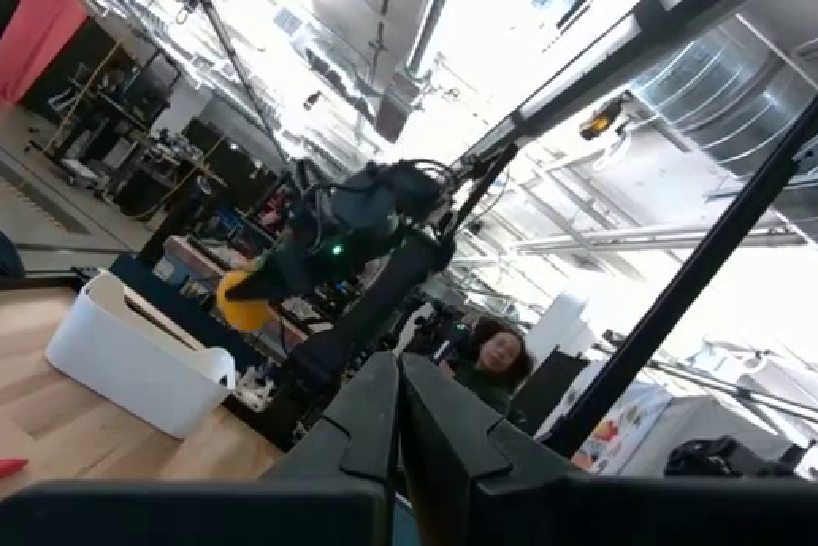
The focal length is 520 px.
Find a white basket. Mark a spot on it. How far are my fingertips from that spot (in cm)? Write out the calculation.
Where the fingertips would meet: at (402, 380), depth: about 11.0 cm
White basket: at (164, 380), depth: about 55.0 cm
Forward = object depth - fingertip depth = 55.0 - 11.0 = 44.0 cm
Right of the fingertips: about -21.5 cm
Down from the fingertips: about 7.7 cm
Total distance = sqrt(forward^2 + right^2 + down^2) = sqrt(44.0^2 + (-21.5)^2 + 7.7^2) = 49.6 cm
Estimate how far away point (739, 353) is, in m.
4.185
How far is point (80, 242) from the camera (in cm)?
381.2
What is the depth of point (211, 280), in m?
1.780
